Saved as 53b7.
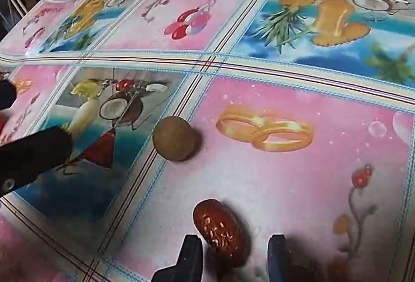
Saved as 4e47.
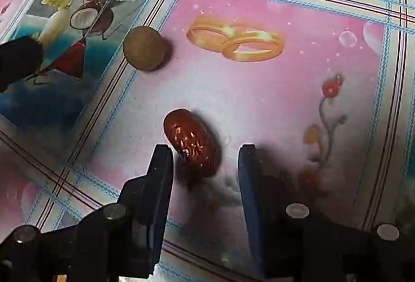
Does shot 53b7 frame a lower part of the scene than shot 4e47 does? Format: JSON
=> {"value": "no"}
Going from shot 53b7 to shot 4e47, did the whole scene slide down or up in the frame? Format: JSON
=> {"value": "up"}
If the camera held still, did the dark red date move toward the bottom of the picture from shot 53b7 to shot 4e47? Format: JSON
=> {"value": "no"}
